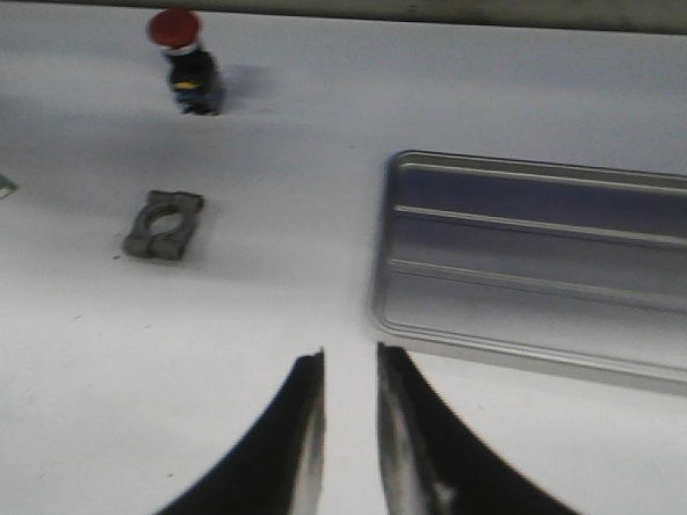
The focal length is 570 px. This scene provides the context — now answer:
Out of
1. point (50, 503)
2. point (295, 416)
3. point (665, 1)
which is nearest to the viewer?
point (295, 416)

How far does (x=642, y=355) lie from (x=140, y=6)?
1.683 ft

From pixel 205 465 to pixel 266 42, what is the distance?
0.35 meters

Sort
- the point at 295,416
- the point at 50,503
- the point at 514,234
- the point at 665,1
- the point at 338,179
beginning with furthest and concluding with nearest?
the point at 665,1, the point at 338,179, the point at 514,234, the point at 50,503, the point at 295,416

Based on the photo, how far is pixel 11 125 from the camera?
47.0 cm

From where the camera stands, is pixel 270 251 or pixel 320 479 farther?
pixel 270 251

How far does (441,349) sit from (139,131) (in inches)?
11.56

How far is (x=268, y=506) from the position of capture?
0.218 ft

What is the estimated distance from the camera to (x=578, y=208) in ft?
1.29

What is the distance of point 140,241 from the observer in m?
0.39

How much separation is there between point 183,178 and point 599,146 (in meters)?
0.31

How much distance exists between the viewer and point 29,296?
0.39 m

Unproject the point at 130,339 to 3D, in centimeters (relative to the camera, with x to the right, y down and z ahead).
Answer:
(-13.6, 5.2, 36.7)

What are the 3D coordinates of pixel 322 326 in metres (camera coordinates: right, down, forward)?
(-0.014, 0.044, 0.364)

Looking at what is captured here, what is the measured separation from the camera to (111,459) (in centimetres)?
33.0

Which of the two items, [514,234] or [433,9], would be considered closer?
[514,234]

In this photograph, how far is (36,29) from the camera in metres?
0.53

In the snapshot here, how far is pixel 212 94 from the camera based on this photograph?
450 millimetres

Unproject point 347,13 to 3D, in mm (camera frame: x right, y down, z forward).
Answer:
(4, -222, 514)

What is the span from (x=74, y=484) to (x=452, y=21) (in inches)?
17.87

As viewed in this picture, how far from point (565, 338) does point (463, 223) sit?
0.10 meters

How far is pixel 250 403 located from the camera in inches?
13.47

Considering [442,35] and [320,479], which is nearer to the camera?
[320,479]
